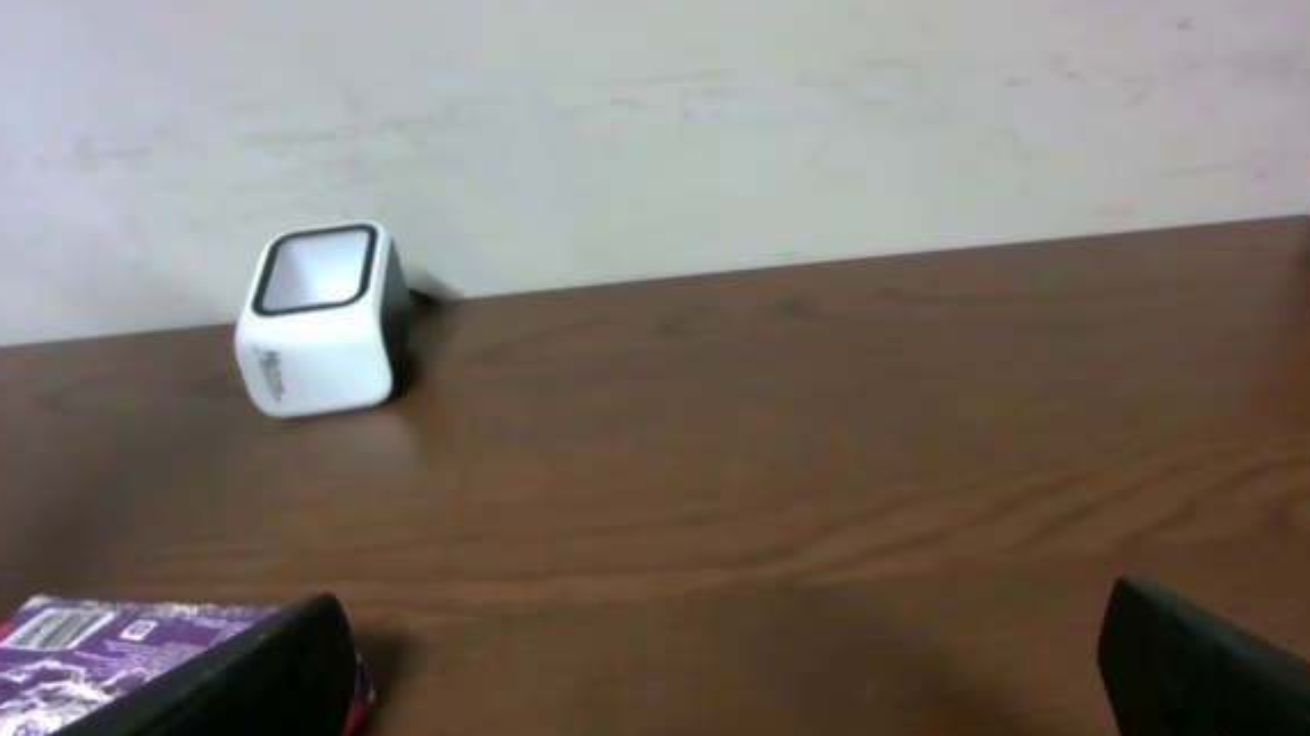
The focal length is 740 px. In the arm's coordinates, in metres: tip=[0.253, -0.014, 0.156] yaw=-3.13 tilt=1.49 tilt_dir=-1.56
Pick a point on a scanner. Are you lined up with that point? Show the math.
Scanner: pixel (314, 321)
Spot straight below the gripper: below the image
Error right in the image ≈ -0.248 m
Error up in the image ≈ 0.337 m
Image right, in the arm's axes = (cos(yaw), sin(yaw)) = (cos(-3.13), sin(-3.13)) = (-1.000, -0.012)
Image up, in the arm's axes = (-sin(yaw), cos(yaw)) = (0.012, -1.000)
Move = error right * image right + error up * image up = -0.248 * (-1.000, -0.012) + 0.337 * (0.012, -1.000) = (0.252, -0.334) m
Target = tip + move = (0.253, -0.014) + (0.252, -0.334) = (0.505, -0.348) m
Length of the move = sqrt(0.252^2 + (-0.334)^2) = 0.418 m
Lined up (within 0.02 m)? 0.418 >= 0.02, so no
